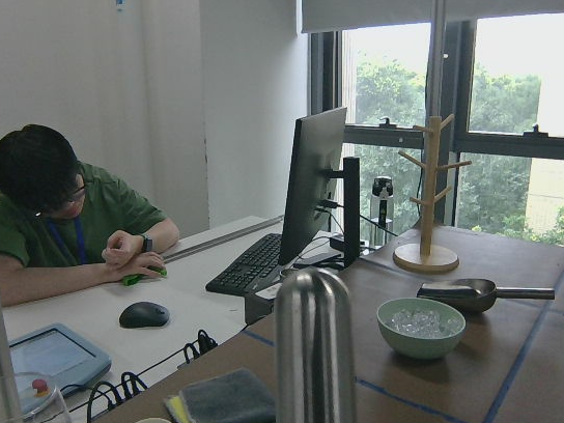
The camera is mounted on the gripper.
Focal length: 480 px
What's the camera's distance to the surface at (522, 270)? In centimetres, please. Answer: 107.7 centimetres
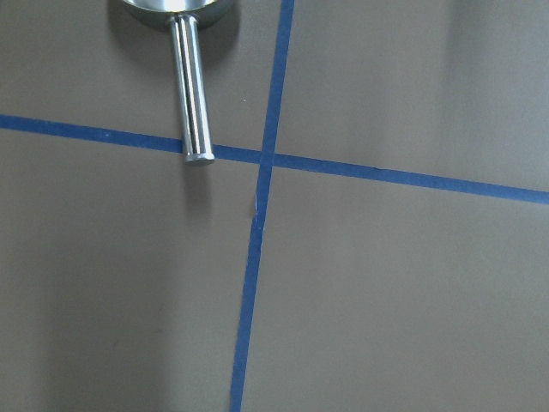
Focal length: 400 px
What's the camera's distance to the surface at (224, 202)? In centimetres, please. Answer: 29.7 centimetres
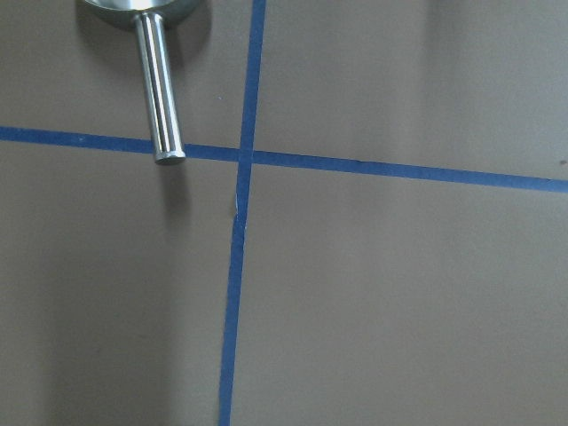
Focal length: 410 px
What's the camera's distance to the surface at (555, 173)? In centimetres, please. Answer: 33.0 centimetres
